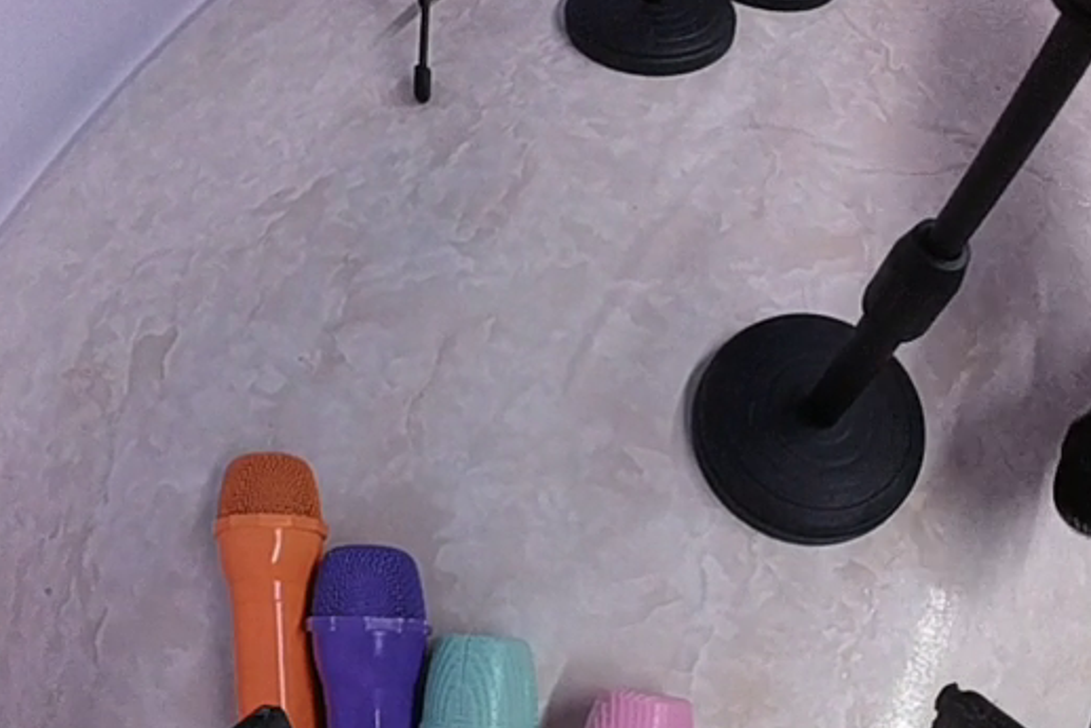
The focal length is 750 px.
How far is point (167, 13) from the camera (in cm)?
47.0
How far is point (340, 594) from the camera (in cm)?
25.8
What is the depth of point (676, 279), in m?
0.370
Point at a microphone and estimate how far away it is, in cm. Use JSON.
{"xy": [482, 705], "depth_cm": 24.7}
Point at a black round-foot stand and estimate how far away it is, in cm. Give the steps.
Pixel: (805, 480)
Endpoints: (711, 358), (901, 503)
Size in pixels = sqrt((901 - 711)**2 + (503 - 358)**2) = 239 px
True size ~ 10.9 cm
Distance = focal length * true size / size in pixels = 750 * 10.9 / 239 = 34.2 cm
